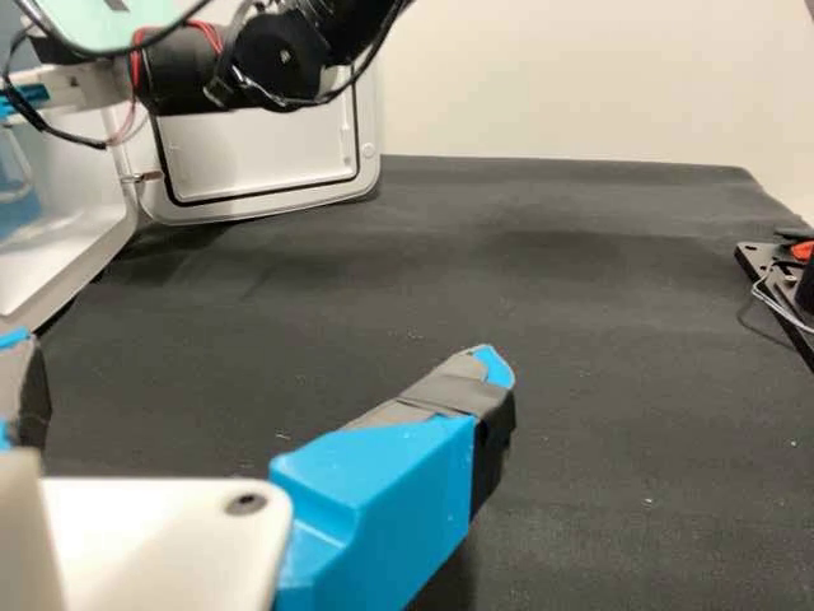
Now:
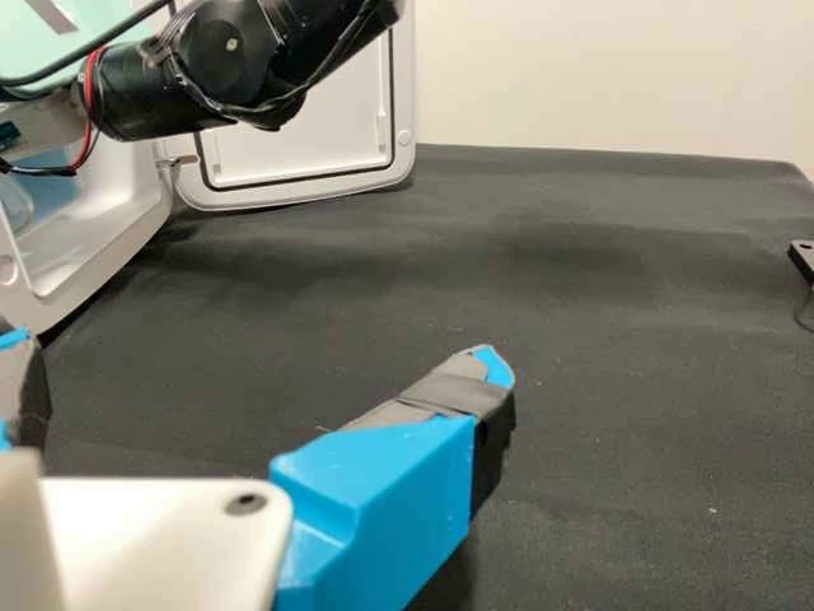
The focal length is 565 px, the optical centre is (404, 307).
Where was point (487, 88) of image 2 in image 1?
[449, 100]
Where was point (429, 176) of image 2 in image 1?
[395, 187]
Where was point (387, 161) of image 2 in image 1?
[352, 173]
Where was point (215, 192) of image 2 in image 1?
[180, 207]
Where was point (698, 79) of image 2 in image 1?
[649, 90]
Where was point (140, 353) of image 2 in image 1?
[109, 369]
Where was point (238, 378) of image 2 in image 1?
[209, 391]
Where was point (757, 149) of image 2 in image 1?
[706, 156]
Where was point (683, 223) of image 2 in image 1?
[638, 228]
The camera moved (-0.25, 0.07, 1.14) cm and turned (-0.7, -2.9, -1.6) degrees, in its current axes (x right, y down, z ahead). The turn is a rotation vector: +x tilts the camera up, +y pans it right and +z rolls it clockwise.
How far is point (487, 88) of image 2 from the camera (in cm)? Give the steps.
Match in image 1: (449, 100)
Lens distortion: small
Corrected for the turn = (449, 100) rotated by (0.7, 2.9, 1.6) degrees = (484, 93)
Shift in y = 93 - 88 = 5 px, too small to triangulate
Estimated depth ~ 79.0 cm
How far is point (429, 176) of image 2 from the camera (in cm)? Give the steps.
Match in image 1: (395, 187)
Lens distortion: small
Corrected for the turn = (395, 187) rotated by (0.7, 2.9, 1.6) degrees = (427, 180)
Shift in y = 180 - 176 = 4 px, too small to triangulate
Estimated depth ~ 72.3 cm
